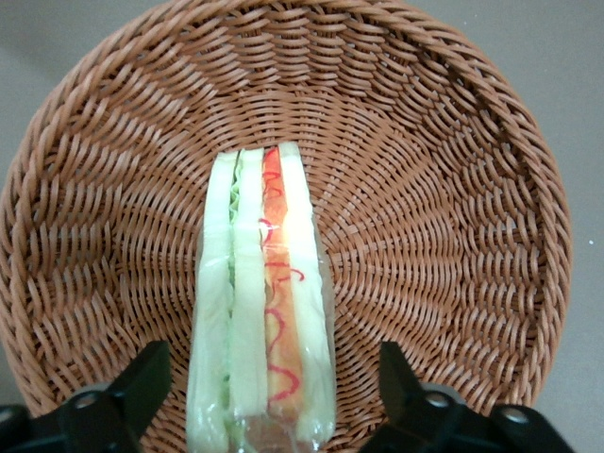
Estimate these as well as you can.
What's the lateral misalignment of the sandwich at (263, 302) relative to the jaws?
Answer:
0.3 cm to the left.
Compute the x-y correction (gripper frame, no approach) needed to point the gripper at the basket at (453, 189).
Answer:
10.7 cm to the right, 6.7 cm up.
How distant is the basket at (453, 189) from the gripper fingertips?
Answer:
Roughly 14.9 cm.
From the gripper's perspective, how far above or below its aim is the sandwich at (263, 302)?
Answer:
2.9 cm up.
